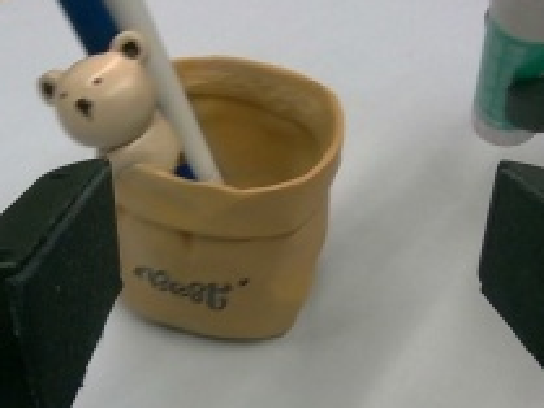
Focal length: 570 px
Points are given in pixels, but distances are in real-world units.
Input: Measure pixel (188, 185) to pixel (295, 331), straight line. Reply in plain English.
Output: They're about 83 millimeters apart.
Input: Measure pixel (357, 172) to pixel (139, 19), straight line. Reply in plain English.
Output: They're about 139 millimeters apart.
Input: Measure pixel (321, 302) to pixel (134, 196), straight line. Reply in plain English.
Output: They're about 92 millimeters apart.
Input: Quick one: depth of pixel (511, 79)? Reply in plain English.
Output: About 170 millimeters.
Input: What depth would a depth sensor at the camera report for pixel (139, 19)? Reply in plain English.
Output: 170 millimeters from the camera.
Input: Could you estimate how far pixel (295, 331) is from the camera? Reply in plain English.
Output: Roughly 211 millimeters from the viewpoint.
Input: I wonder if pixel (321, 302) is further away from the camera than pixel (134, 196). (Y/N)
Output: Y.
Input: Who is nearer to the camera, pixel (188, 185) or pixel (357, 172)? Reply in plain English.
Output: Pixel (188, 185) is nearer.
